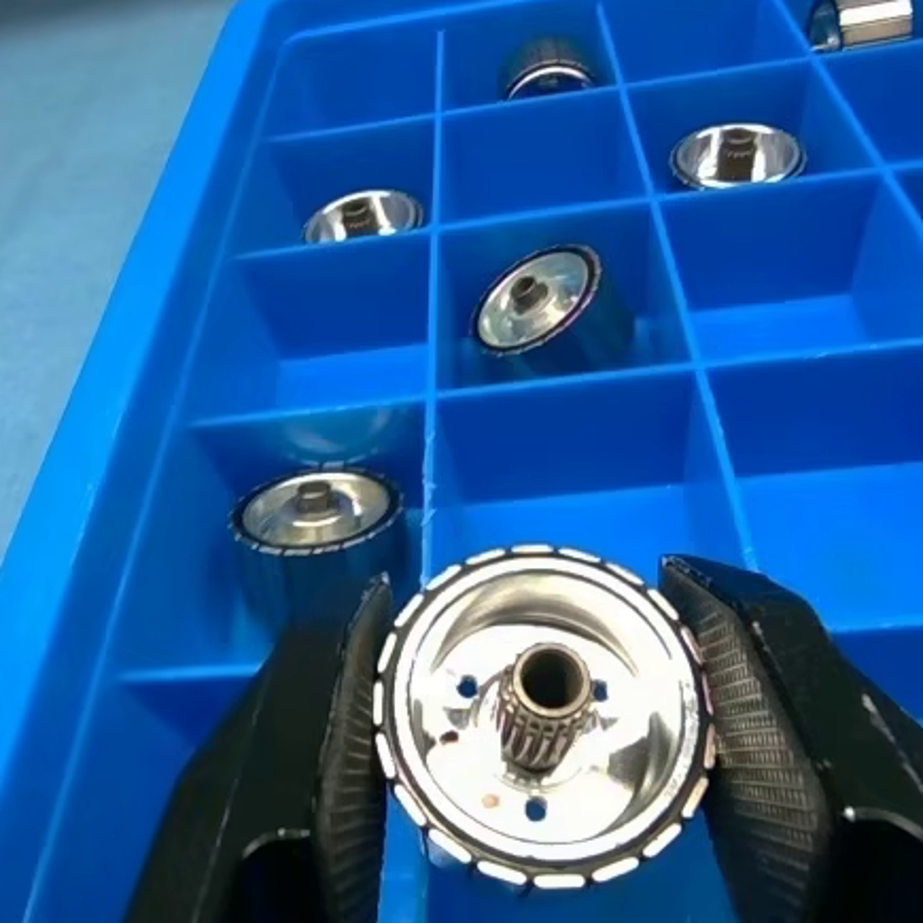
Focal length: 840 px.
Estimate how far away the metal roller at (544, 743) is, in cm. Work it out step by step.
Real span ~ 3.6 cm
Opposite edges: (510, 550), (571, 888)
Span in the image = sqrt((571 - 510)**2 + (888 - 550)**2) = 343 px
Distance = focal length * real span / span in the image = 840 * 3.6 / 343 = 8.8 cm
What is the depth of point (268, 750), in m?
0.070
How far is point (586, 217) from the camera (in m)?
0.191
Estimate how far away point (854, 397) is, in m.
0.163
